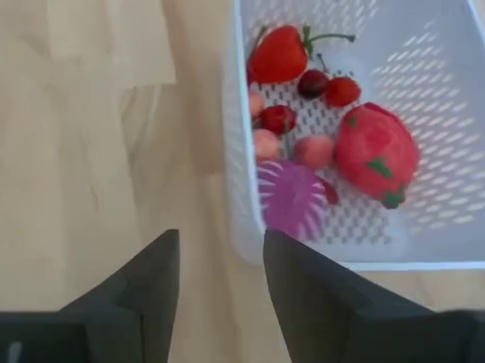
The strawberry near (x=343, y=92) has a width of 1.0 inches.
